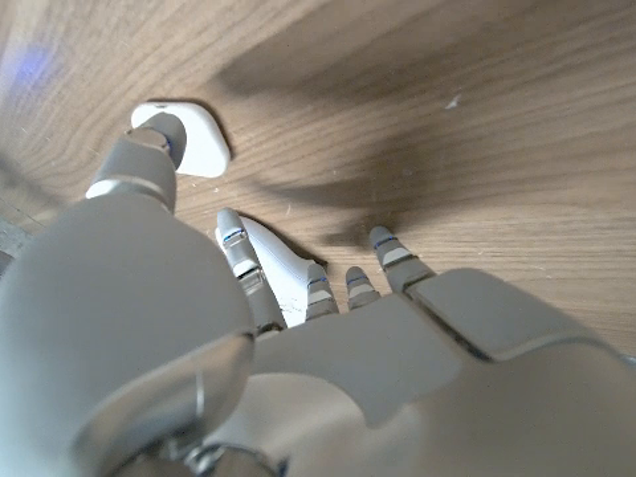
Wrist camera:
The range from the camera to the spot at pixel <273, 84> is 15 centimeters.
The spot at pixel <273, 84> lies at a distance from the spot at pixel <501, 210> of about 14 centimeters.
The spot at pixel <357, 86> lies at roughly 14 centimeters from the camera.
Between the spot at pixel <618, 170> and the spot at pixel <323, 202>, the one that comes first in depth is the spot at pixel <618, 170>.
